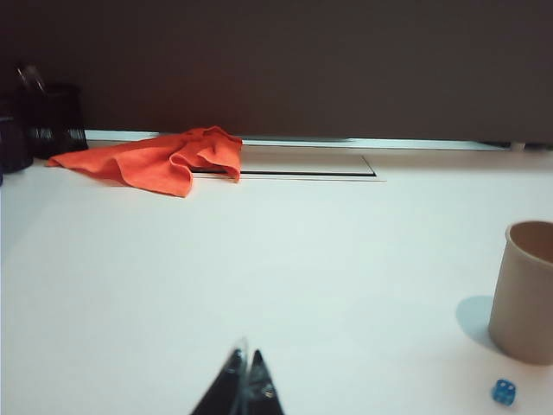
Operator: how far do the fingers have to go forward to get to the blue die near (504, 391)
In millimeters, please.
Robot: 109
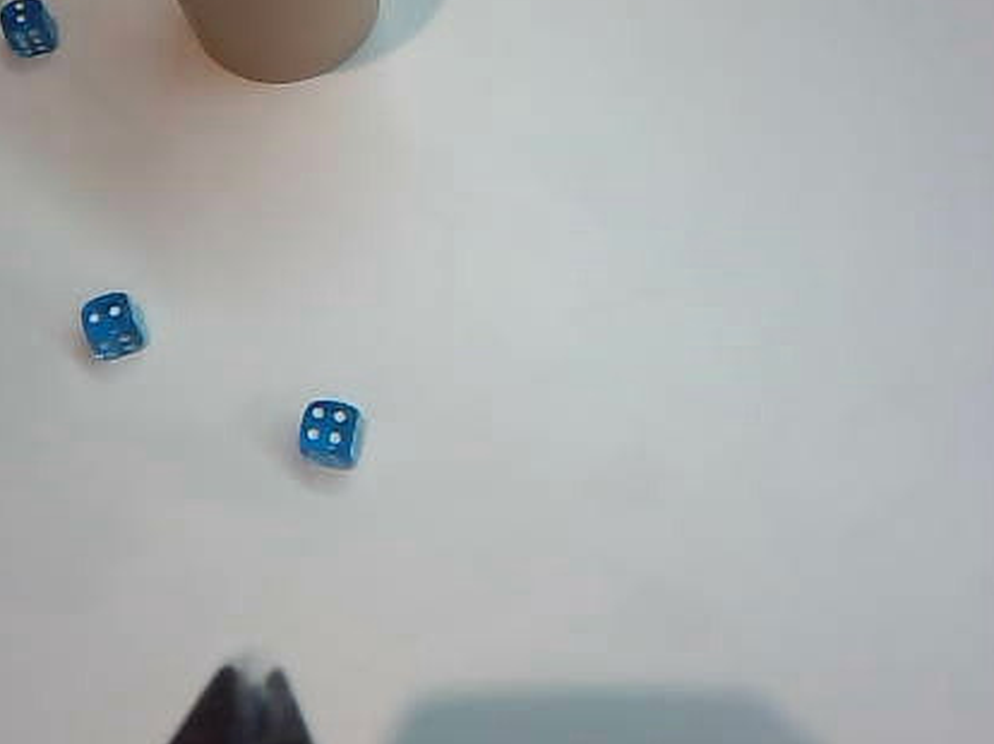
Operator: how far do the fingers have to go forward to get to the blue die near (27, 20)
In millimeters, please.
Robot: 225
